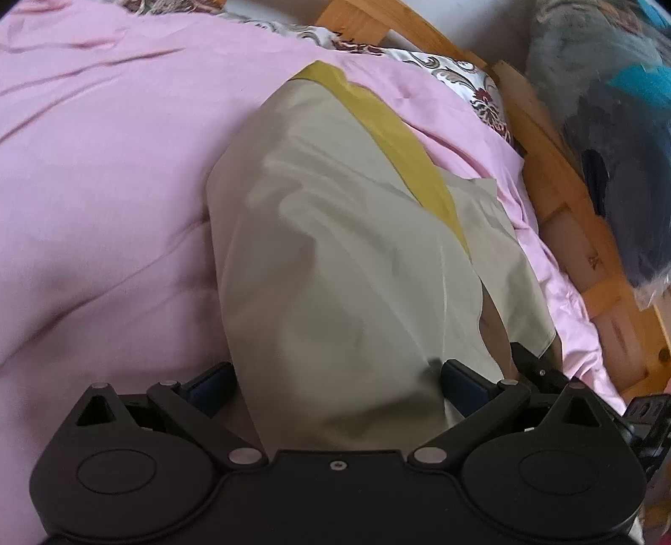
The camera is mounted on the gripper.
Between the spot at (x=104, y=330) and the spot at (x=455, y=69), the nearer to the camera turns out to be the spot at (x=104, y=330).
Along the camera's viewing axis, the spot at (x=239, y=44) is 27.5 centimeters out.
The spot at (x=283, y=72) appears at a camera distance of 27.4 centimeters.
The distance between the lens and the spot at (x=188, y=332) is 13.5 centimeters.
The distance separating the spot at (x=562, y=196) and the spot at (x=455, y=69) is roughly 28.0 centimeters.
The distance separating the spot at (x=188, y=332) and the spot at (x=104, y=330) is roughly 4.1 centimeters.
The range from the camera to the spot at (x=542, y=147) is 45.8 centimeters.
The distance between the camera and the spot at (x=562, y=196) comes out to 43.4 centimeters.
